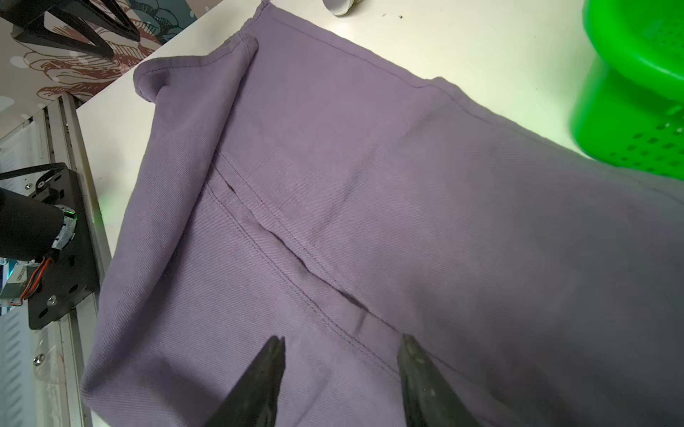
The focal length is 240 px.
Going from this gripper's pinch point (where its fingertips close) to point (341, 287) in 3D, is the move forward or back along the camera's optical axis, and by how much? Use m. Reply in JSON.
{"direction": "forward", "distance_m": 0.102}

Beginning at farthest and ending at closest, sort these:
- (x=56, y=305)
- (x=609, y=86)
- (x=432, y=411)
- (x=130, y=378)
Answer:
(x=56, y=305) → (x=130, y=378) → (x=609, y=86) → (x=432, y=411)

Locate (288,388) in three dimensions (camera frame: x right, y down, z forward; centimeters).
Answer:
(-3.9, 12.4, 18.0)

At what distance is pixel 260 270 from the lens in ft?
0.718

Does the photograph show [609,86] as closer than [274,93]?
Yes

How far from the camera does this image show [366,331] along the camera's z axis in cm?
18.0

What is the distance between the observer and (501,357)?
15.7cm

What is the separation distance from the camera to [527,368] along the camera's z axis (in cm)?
15.2

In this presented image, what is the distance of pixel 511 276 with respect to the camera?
174 mm

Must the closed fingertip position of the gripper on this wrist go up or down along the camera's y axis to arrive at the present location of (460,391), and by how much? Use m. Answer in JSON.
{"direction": "down", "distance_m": 0.057}

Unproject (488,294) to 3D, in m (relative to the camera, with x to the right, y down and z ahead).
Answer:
(0.107, 0.056, 0.173)

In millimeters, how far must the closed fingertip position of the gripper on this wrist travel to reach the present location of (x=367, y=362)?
95

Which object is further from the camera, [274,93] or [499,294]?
[274,93]

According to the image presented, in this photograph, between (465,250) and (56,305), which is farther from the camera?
(56,305)

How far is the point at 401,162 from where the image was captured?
22.9cm

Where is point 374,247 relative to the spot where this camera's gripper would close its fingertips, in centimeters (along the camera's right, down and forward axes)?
(2.9, -2.2, 10.8)

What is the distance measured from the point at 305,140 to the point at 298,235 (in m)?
0.102

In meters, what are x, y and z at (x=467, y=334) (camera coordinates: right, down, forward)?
(0.089, 0.080, 0.166)

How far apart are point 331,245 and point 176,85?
33.2 cm

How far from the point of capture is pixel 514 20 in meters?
0.268

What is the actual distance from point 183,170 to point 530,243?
333mm

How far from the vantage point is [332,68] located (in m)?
0.302

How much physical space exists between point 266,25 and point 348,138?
0.868 ft

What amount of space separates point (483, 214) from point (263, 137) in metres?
0.239

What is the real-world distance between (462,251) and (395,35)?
0.263 meters

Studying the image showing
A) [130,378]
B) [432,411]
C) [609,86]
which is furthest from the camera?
[130,378]

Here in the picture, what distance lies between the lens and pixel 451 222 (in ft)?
0.650
